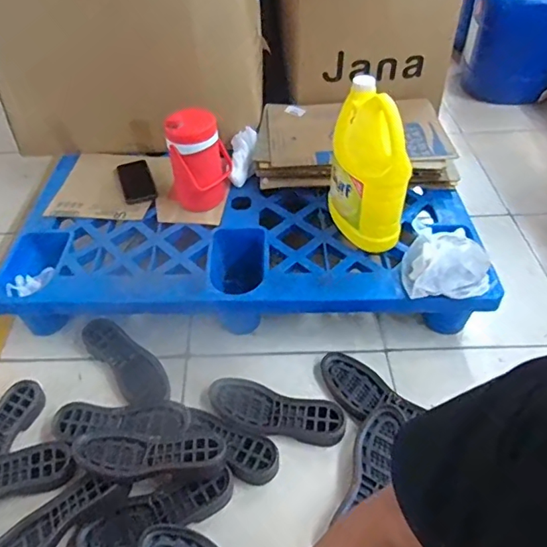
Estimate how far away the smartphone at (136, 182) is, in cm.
127.1
